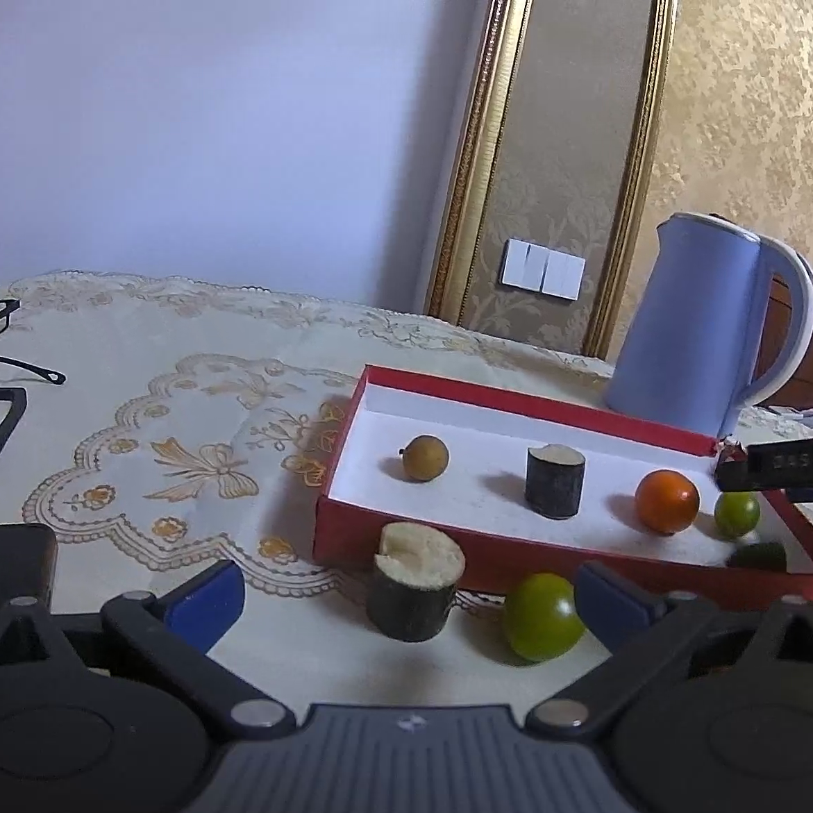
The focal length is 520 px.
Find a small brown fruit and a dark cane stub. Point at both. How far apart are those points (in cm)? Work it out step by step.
Small brown fruit: at (426, 457), depth ≈ 28.9 cm
Dark cane stub: at (555, 481), depth ≈ 28.0 cm
Offset across the image ≈ 7.3 cm
Depth offset = 28.9 - 28.0 = 0.9 cm
Straight-line distance = √(offset across the image² + depth offset²) = √(7.3² + 0.9²) = 7.4 cm
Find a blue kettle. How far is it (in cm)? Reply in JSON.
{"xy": [704, 327], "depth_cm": 42.9}
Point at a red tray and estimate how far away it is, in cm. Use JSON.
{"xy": [496, 403], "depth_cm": 37.7}
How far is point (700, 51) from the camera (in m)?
0.811
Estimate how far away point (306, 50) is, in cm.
76.0
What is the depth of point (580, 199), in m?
0.898
